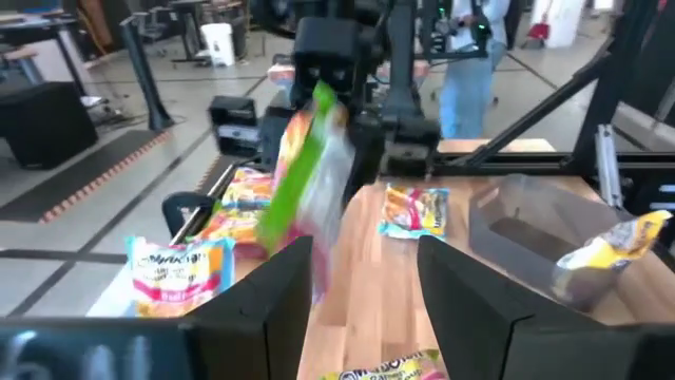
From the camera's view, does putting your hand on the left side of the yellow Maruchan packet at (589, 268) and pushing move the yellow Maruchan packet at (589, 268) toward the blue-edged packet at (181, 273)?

no

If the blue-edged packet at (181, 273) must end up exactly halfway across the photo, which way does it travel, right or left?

right

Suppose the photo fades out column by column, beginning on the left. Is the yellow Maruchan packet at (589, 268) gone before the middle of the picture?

no

